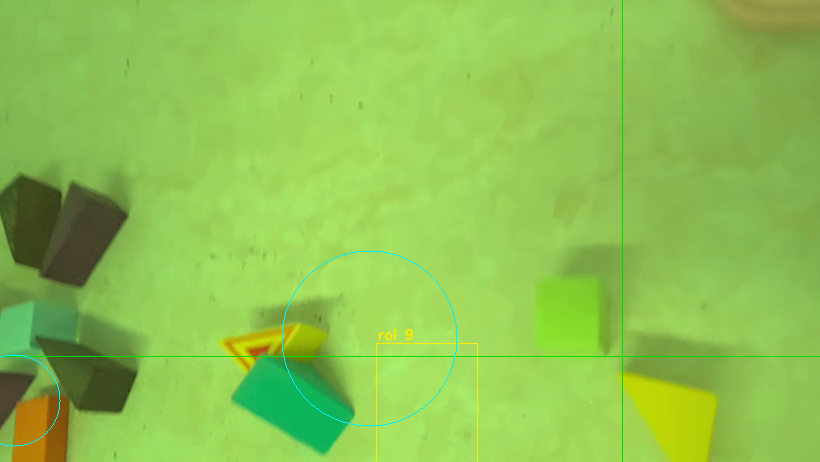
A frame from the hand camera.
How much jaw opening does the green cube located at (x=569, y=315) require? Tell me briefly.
Around 1.3 inches across.
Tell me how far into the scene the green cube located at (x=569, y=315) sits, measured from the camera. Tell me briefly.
It's 9.8 inches away.
